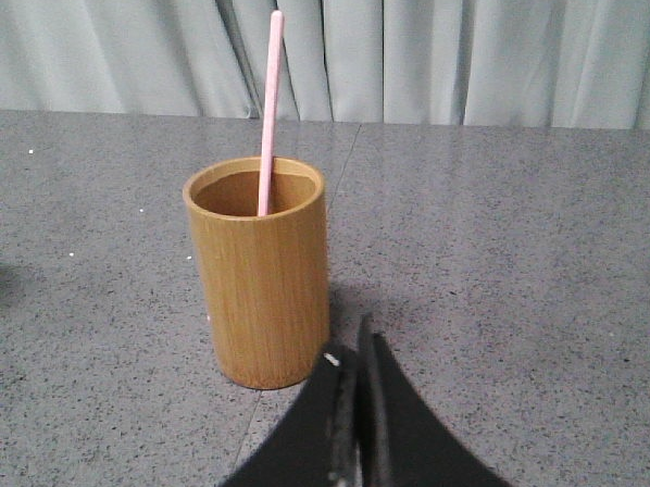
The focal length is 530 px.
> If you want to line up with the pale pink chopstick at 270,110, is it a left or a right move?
left
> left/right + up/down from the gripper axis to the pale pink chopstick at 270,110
left 5.0 centimeters and up 2.7 centimeters
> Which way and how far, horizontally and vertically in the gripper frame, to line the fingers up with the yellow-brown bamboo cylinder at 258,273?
left 5.2 centimeters and down 5.3 centimeters
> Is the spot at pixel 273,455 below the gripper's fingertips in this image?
yes
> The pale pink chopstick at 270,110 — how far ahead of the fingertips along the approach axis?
about 23.1 centimeters
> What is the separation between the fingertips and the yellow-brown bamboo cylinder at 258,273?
about 18.6 centimeters
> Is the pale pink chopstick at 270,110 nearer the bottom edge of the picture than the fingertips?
no
